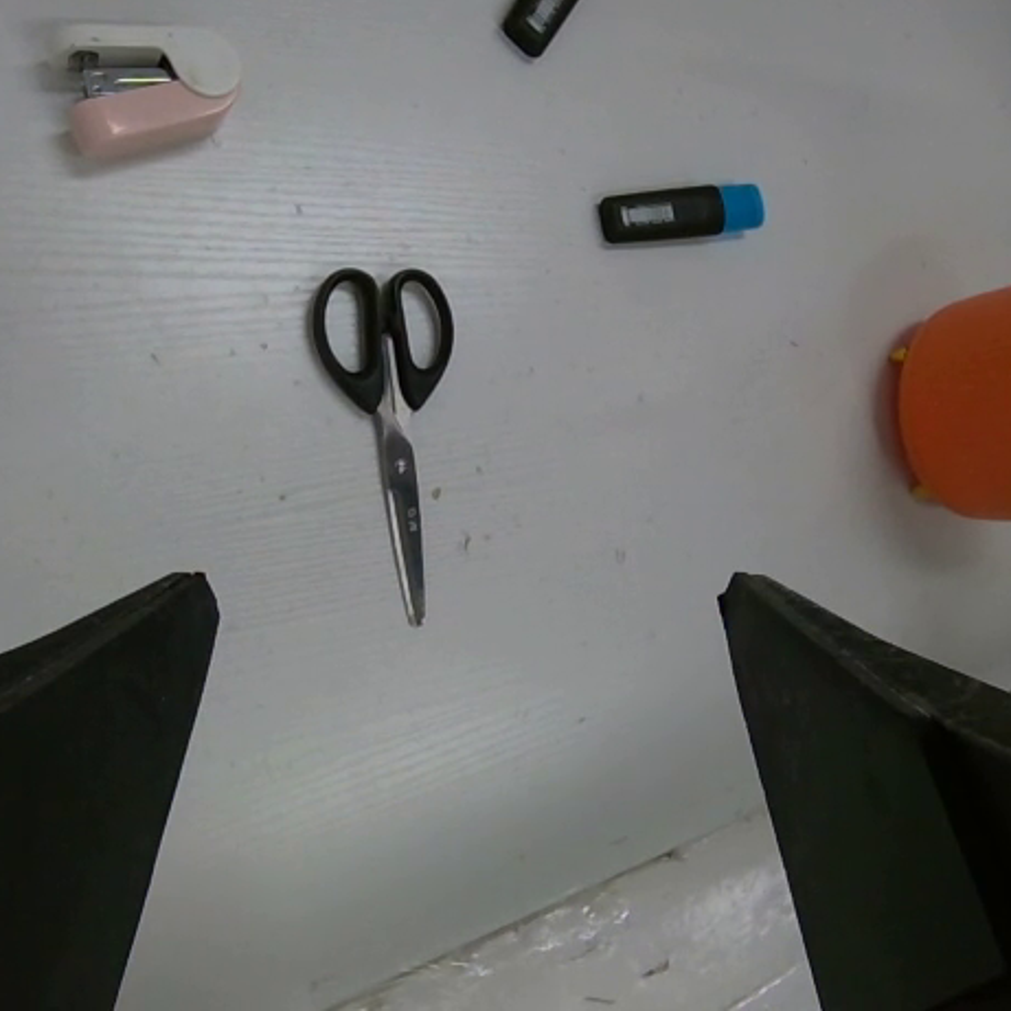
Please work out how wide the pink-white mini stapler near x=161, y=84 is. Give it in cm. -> 5.4 centimetres
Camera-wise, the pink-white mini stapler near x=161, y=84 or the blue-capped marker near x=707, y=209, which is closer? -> the pink-white mini stapler
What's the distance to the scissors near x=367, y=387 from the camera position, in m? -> 0.367 metres
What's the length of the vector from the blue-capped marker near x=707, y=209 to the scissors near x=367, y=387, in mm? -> 217 millimetres
